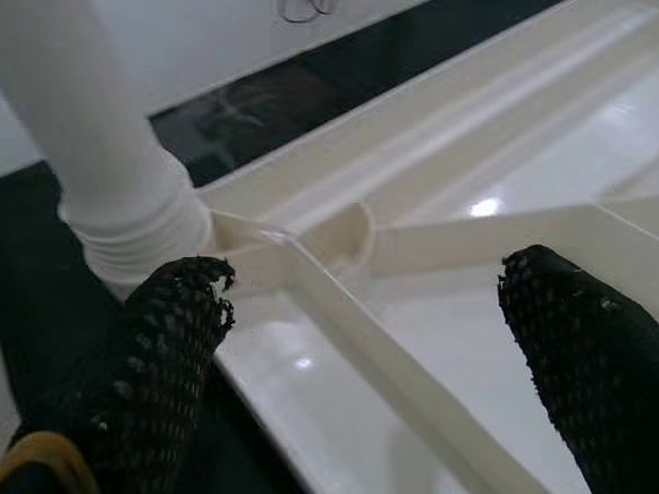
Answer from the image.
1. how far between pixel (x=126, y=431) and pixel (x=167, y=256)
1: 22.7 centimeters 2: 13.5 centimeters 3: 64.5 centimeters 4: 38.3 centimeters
2
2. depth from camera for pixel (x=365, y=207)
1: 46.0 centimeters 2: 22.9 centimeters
2
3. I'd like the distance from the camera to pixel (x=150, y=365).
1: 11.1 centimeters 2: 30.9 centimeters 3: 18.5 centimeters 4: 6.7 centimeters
4
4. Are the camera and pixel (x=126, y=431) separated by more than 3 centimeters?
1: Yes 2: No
1
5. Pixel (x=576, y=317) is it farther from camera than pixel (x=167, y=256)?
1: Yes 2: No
2
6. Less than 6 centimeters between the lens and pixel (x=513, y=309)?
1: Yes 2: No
2
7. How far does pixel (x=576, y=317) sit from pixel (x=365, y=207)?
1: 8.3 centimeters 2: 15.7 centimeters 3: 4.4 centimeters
2
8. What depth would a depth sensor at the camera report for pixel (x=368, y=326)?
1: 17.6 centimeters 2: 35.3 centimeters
1
